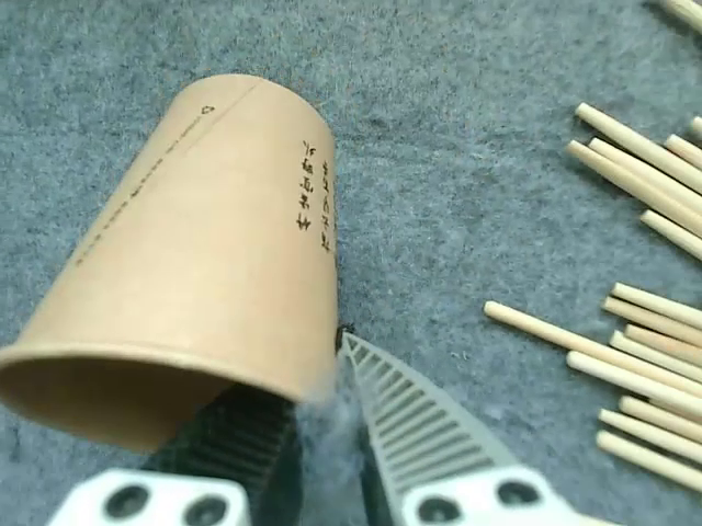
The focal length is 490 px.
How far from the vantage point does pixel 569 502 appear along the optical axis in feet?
0.568

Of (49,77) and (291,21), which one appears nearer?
(291,21)

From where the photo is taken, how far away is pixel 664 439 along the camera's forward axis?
16.0 cm

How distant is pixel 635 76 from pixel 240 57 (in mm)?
147

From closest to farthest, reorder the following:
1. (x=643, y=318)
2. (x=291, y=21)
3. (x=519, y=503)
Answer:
(x=519, y=503), (x=643, y=318), (x=291, y=21)

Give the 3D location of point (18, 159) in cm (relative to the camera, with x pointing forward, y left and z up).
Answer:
(23.5, 15.8, 4.9)

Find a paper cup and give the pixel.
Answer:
(210,252)

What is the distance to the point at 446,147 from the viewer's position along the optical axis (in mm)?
181

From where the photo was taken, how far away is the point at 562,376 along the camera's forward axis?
0.566ft

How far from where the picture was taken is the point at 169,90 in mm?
213

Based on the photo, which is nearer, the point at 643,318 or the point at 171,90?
the point at 643,318

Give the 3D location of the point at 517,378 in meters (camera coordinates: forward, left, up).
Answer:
(0.176, -0.059, -0.041)

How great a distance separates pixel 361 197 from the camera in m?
0.191

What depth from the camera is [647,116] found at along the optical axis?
0.163 meters

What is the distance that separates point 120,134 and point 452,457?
0.201 meters

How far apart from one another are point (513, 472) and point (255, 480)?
42 mm

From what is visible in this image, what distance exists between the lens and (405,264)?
18.7cm

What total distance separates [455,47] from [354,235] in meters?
0.077
